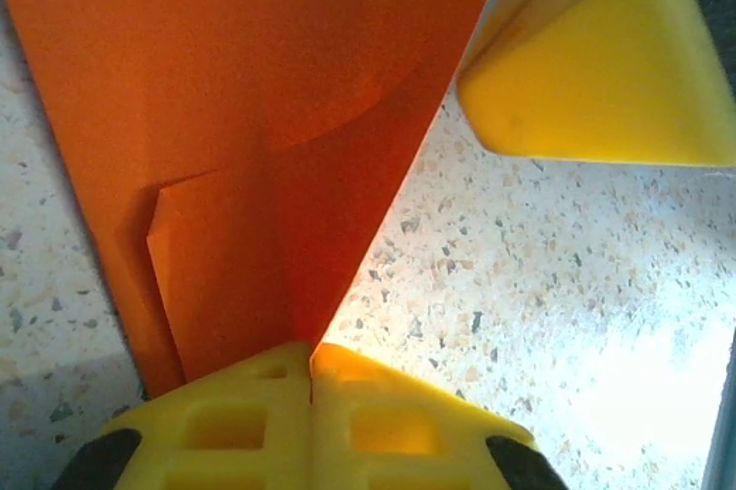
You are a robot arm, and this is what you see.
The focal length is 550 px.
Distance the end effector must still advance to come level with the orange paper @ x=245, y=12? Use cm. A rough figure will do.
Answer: 5 centimetres
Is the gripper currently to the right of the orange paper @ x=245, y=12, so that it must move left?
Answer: yes
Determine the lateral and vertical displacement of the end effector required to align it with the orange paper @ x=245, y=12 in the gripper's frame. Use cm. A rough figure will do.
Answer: left 1 centimetre; up 5 centimetres
